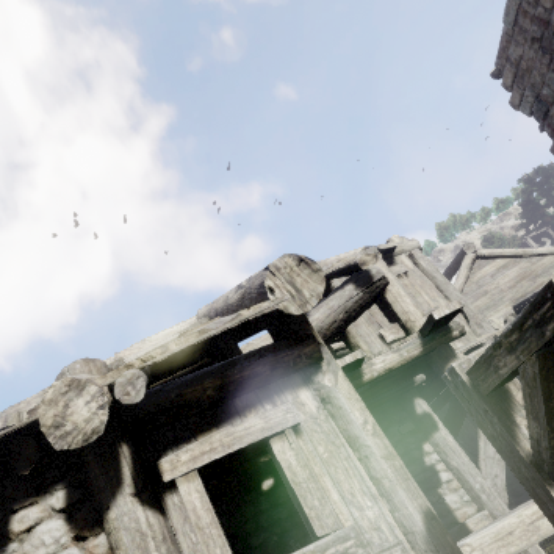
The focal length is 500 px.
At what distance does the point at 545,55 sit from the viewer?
1311 cm

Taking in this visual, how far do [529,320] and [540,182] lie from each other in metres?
62.8

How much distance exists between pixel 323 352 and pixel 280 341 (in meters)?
0.43

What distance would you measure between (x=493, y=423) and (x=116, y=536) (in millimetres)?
2976

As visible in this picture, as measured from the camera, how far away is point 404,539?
4.00 metres

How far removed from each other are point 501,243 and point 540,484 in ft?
218

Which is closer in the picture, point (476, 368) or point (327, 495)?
point (476, 368)

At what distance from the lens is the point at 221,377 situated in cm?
469

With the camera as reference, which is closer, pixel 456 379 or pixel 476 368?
pixel 476 368

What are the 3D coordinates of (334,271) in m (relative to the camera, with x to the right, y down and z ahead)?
(0.92, -0.02, 8.83)

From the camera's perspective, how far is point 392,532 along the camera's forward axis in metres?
4.02

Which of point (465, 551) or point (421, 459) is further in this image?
point (421, 459)

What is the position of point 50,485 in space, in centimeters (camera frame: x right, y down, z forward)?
(-203, 188, 405)

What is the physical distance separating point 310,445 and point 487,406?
5.48 feet

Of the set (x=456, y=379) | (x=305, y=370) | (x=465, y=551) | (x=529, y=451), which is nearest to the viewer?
(x=529, y=451)

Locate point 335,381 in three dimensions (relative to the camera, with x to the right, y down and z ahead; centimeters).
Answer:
(54, 101, 474)

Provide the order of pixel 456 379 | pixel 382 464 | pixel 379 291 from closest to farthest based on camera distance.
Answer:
pixel 456 379
pixel 382 464
pixel 379 291

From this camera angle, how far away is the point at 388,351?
25.1 feet

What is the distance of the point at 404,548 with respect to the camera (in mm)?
3958

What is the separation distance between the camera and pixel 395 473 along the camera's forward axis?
4245 millimetres

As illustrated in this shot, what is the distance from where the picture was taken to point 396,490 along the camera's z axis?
4151mm

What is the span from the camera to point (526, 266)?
810 inches

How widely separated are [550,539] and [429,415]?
7374mm
